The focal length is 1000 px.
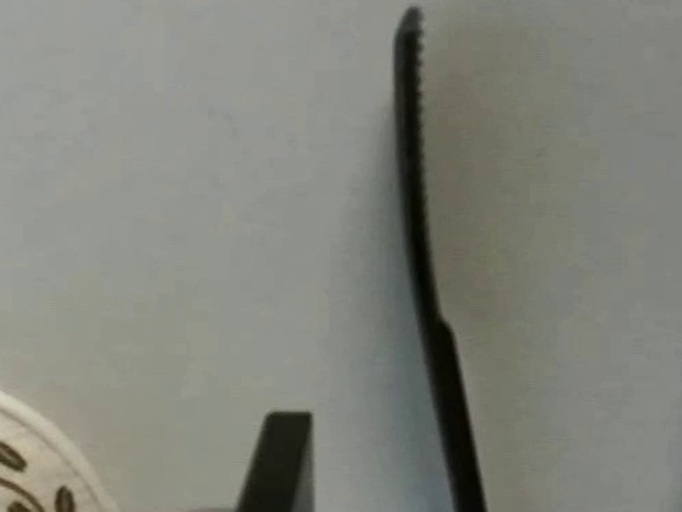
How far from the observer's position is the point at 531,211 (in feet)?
0.607

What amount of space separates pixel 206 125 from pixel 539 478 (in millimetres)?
95

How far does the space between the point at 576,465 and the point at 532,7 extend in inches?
3.48

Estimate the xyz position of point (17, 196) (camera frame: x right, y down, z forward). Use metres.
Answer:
(-0.060, -0.011, 0.192)

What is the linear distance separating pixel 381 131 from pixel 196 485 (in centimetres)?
8.1

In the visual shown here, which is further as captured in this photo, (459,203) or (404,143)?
(459,203)

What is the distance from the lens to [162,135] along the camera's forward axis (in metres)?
0.187

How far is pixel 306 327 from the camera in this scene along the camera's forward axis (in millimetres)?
194

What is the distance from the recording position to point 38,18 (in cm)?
18.4

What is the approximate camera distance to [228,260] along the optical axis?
19.2cm

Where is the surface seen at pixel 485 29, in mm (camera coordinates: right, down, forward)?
(25, -39, 178)

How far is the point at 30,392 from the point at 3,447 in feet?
0.046

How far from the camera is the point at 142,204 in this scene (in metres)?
0.190

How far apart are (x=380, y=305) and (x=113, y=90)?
0.062 meters

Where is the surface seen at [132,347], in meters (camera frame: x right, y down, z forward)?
(-0.041, 0.018, 0.197)

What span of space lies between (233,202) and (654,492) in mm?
102

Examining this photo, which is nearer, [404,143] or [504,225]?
[404,143]

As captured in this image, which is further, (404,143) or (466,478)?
(466,478)

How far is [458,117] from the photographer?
0.182m

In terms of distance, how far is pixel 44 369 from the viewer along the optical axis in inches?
7.87

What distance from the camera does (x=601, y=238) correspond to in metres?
0.185
